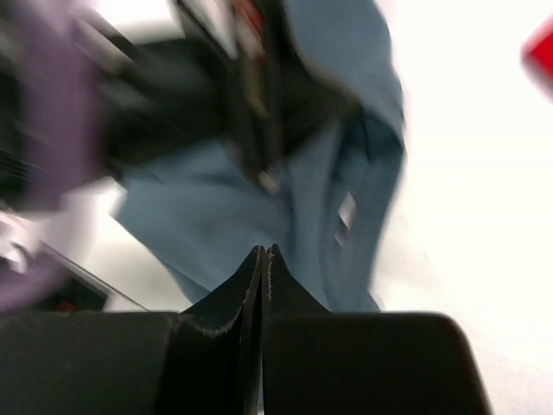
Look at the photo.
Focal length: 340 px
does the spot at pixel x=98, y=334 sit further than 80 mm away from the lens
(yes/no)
No.
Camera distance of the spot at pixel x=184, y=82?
Approximately 14.8 cm.
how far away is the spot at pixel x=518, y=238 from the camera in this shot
Approximately 23.7 cm.
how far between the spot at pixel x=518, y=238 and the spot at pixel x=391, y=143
Approximately 11.5 cm.
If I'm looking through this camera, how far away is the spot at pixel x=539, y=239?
Approximately 23.1 cm.
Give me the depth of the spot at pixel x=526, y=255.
Approximately 23.3 cm.
